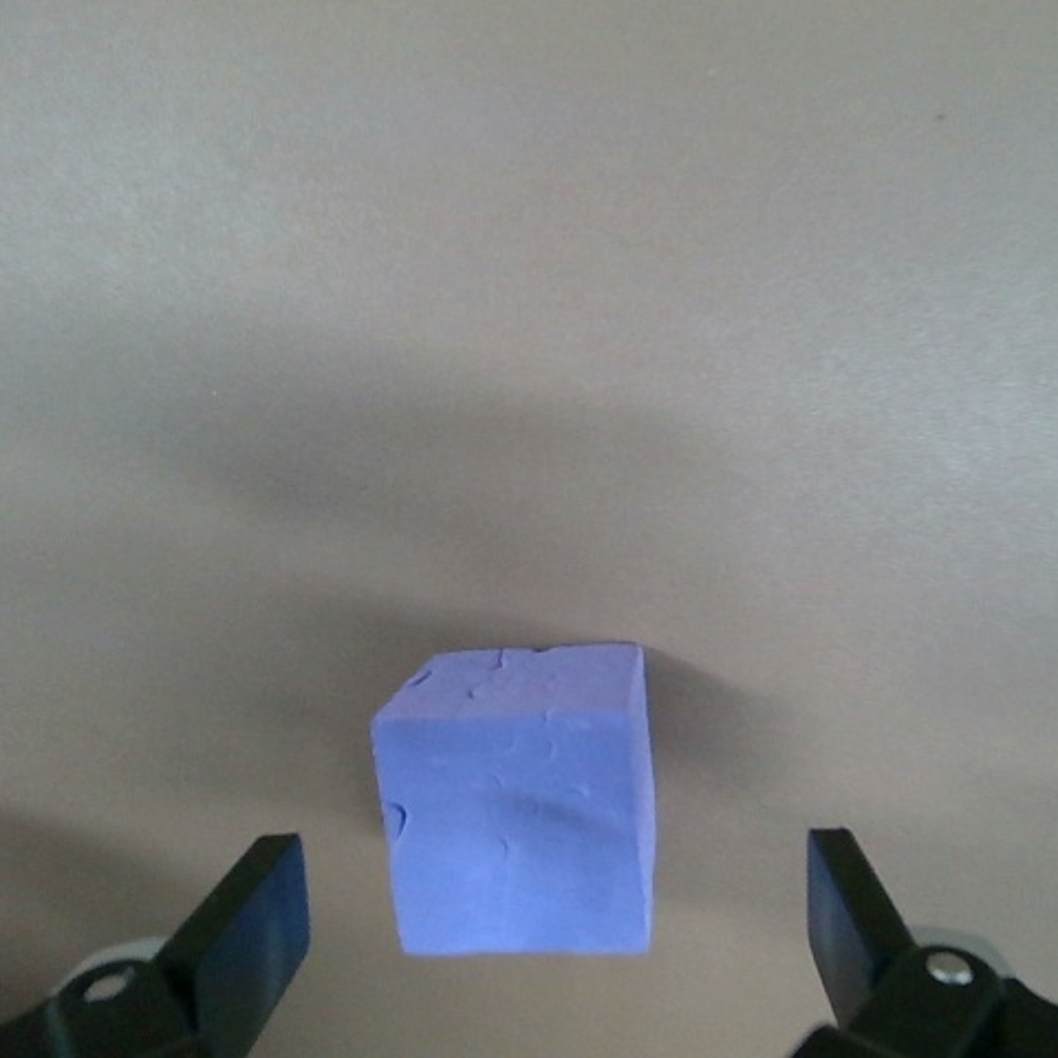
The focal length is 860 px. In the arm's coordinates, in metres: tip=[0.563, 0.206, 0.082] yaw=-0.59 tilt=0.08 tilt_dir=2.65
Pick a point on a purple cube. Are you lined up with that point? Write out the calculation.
Purple cube: pixel (514, 772)
Going straight down, the gripper lands at: (574, 789)
Offset right in the picture ≈ -0.013 m
Offset up in the picture ≈ 0.003 m
Picture right, in the arm's axes = (cos(yaw), sin(yaw)) = (cos(-0.59), sin(-0.59)) = (0.831, -0.556)
Picture up, in the arm's axes = (-sin(yaw), cos(yaw)) = (0.556, 0.831)
Move = offset right × picture right + offset up × picture up = -0.013 × (0.831, -0.556) + 0.003 × (0.556, 0.831) = (-0.009, 0.010) m
Target = tip + move = (0.563, 0.206) + (-0.009, 0.010) = (0.554, 0.216) m
Length of the move = √((-0.009)² + 0.010²) = 0.013 m
Lined up (within 0.02 m)? 0.013 < 0.02, so yes
